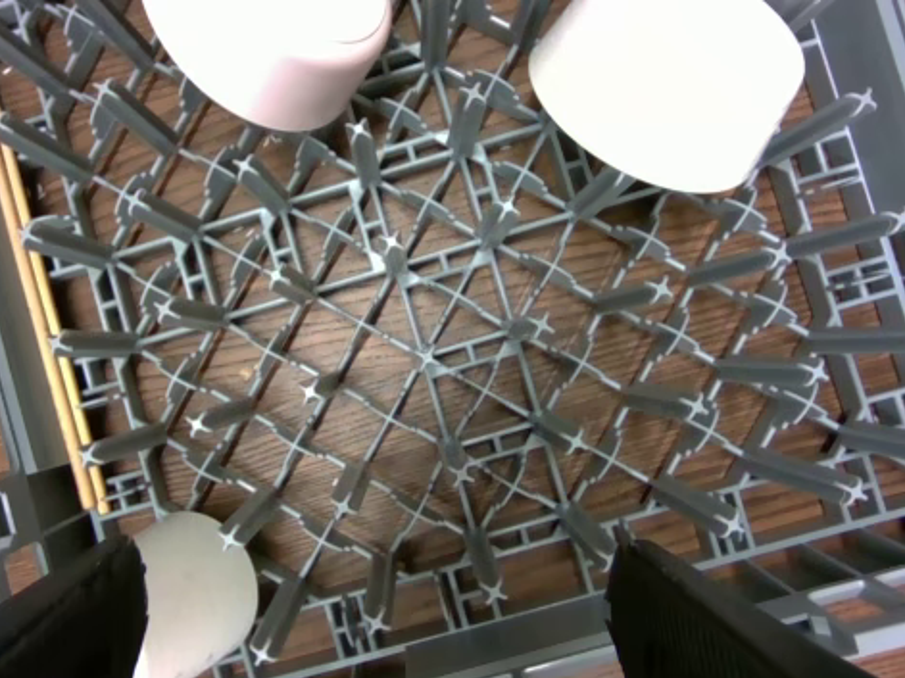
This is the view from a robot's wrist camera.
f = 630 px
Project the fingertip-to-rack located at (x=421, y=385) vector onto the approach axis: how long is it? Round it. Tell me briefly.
Roughly 0.24 m.
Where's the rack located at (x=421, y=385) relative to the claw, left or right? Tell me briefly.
I'm going with right.
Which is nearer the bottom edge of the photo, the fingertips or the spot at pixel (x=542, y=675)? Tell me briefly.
The spot at pixel (x=542, y=675) is nearer the bottom of the photo than the fingertips.
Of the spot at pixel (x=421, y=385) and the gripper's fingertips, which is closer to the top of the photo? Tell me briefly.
The spot at pixel (x=421, y=385) is closer to the top edge than the gripper's fingertips.
